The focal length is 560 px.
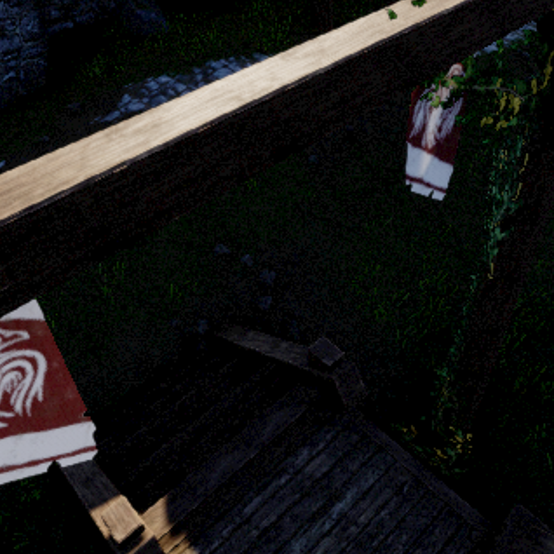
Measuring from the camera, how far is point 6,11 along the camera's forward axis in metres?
12.9

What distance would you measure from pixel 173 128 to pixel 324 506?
18.3 ft

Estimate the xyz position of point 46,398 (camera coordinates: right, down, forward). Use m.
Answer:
(-1.25, 0.64, 3.01)

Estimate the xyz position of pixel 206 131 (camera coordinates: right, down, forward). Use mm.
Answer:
(-260, -529, 1957)

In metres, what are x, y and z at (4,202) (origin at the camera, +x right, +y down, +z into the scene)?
(-0.84, -0.23, 1.65)

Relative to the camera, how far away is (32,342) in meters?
2.74

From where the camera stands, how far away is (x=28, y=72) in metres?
13.7

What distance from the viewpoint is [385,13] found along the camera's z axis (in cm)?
262

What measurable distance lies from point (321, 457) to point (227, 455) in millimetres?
1120

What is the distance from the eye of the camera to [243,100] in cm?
206

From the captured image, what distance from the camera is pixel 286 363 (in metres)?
7.81

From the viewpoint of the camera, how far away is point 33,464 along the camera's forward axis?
3225 mm

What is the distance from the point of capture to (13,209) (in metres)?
1.63

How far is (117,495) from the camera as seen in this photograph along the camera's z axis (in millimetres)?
6550
